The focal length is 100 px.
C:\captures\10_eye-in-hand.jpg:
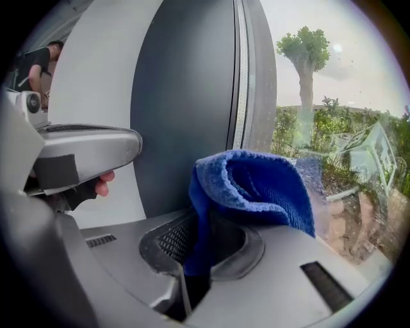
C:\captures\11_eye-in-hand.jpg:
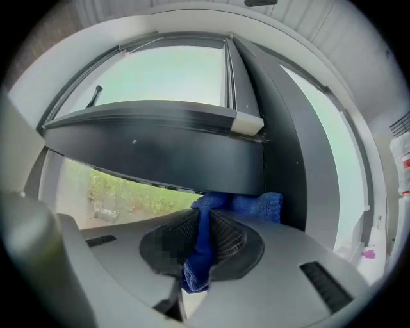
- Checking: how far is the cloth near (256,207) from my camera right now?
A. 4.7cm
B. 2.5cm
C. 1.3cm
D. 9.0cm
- D. 9.0cm
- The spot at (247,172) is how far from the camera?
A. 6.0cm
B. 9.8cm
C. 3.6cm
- B. 9.8cm
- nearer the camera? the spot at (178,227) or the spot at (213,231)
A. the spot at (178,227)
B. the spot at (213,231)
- A. the spot at (178,227)
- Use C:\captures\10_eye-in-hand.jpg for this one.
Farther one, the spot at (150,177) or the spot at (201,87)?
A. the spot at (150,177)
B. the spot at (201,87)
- A. the spot at (150,177)
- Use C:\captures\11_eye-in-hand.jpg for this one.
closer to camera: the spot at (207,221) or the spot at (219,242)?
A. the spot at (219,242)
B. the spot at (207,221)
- A. the spot at (219,242)
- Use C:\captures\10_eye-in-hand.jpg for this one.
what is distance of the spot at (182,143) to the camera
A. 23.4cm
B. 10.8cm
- B. 10.8cm
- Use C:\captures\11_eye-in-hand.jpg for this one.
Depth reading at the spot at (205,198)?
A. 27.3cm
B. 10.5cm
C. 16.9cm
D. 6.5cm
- B. 10.5cm
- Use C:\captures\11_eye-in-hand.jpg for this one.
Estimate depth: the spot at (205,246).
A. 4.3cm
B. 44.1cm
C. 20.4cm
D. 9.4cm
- D. 9.4cm
